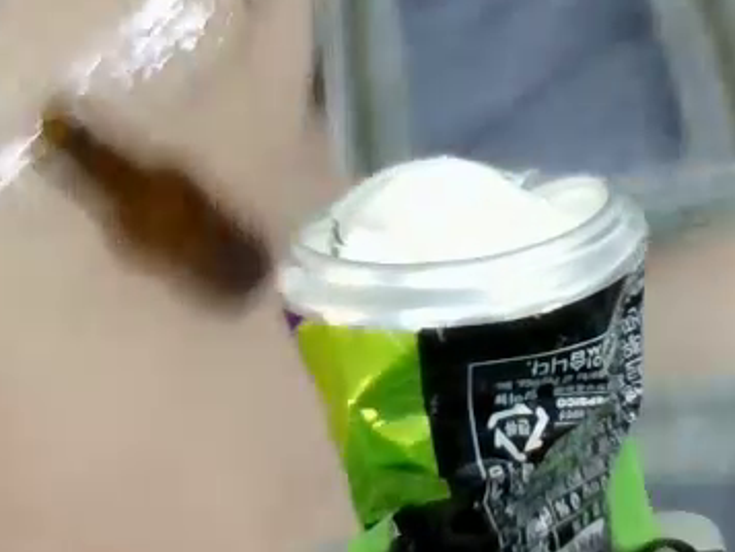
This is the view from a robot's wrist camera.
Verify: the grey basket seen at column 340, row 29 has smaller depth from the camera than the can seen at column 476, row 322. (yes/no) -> No
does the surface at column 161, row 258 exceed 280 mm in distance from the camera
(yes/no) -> Yes
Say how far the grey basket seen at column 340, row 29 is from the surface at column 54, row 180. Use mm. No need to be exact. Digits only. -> 244
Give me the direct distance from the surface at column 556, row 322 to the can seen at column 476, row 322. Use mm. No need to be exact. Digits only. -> 12
